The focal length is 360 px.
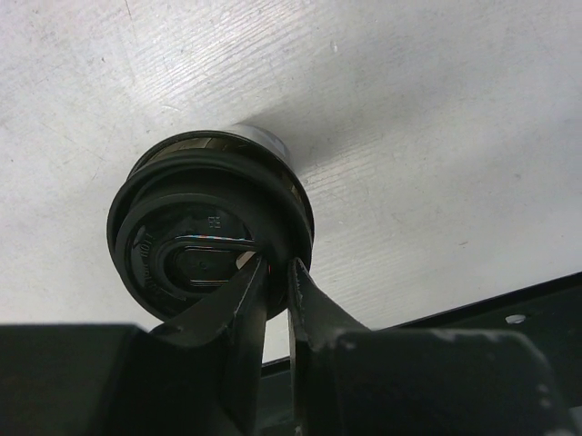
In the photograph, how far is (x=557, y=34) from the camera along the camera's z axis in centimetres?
20.2

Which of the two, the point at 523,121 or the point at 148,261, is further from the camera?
the point at 523,121

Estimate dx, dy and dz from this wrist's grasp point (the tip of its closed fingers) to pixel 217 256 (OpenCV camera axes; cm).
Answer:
(-2.5, -0.3, 0.1)

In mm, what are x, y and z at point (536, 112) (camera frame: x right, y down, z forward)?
(154, -68, 220)

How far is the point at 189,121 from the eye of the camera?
0.24m

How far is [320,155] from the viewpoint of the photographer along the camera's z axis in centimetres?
24.1

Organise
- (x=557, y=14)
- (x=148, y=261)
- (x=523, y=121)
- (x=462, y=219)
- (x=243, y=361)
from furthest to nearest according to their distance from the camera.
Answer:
(x=462, y=219), (x=523, y=121), (x=557, y=14), (x=148, y=261), (x=243, y=361)

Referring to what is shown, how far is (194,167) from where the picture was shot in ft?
0.45

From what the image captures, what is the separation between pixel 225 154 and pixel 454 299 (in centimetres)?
23.1

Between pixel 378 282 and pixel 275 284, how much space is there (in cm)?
15.1

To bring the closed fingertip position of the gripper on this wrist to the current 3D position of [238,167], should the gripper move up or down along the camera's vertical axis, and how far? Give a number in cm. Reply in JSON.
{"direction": "up", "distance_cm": 3.8}

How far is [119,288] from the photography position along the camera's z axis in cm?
30.0

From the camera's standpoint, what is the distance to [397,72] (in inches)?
8.49

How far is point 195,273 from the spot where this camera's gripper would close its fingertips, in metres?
0.04

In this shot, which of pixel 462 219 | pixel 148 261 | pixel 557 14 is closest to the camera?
pixel 148 261

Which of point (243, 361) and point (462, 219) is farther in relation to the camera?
point (462, 219)

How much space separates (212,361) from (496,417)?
0.04 metres

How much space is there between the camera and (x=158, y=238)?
0.15 metres

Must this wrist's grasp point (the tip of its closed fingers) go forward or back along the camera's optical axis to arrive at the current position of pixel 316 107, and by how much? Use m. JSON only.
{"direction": "forward", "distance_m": 0.078}

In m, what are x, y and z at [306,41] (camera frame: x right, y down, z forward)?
(0.011, -0.108, 0.212)

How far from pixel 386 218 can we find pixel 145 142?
0.18 metres

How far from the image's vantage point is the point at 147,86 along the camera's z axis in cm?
22.9

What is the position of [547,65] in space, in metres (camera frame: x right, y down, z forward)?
(0.153, -0.092, 0.209)

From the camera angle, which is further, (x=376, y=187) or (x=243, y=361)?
(x=376, y=187)

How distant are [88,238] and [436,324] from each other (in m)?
0.29

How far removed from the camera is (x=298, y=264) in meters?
0.13

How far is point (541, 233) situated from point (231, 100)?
0.24m
